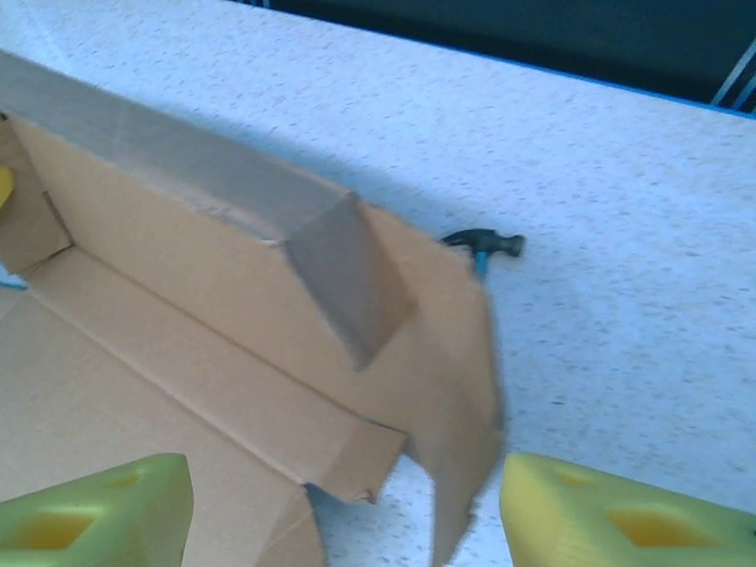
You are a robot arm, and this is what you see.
Query: Suppose I mirror this picture across its vertical axis. Would the box at pixel (223, 311) then appear on the left or right?
Result: right
Query: For the hammer at pixel (483, 242) to stay on its side of the gripper but get farther away, must it move right or left in the camera's view?
Result: right
Query: If an object at the centre and the box at pixel (223, 311) were listed from left to right, would the box at pixel (223, 311) be listed before or after the centre object?
Result: before
